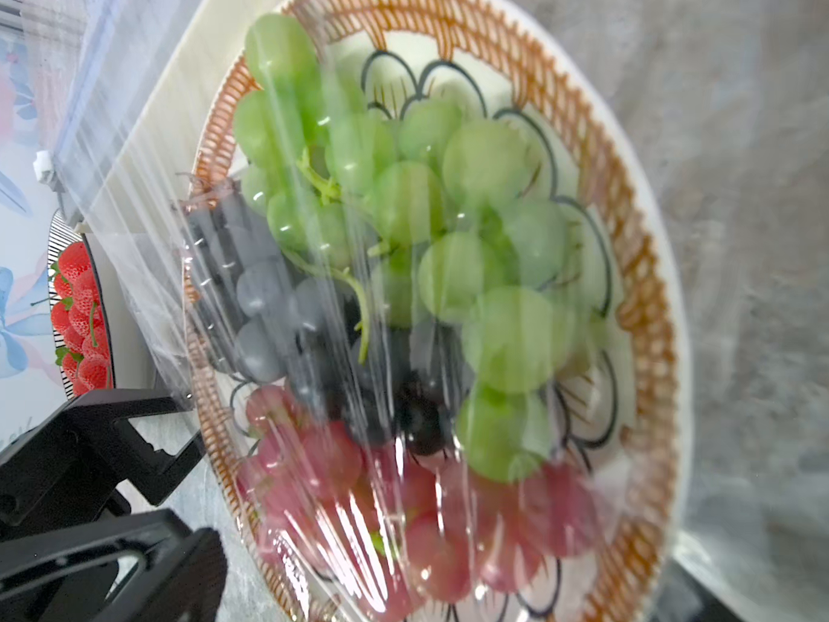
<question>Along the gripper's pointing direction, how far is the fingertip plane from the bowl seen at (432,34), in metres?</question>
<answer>0.050</answer>
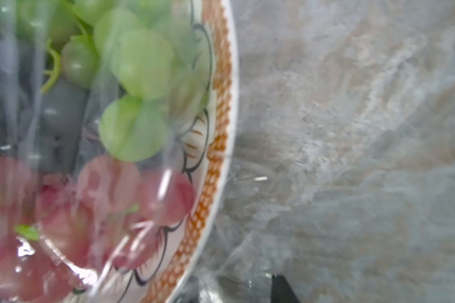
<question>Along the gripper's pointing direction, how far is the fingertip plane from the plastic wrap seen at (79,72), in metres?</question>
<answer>0.034</answer>
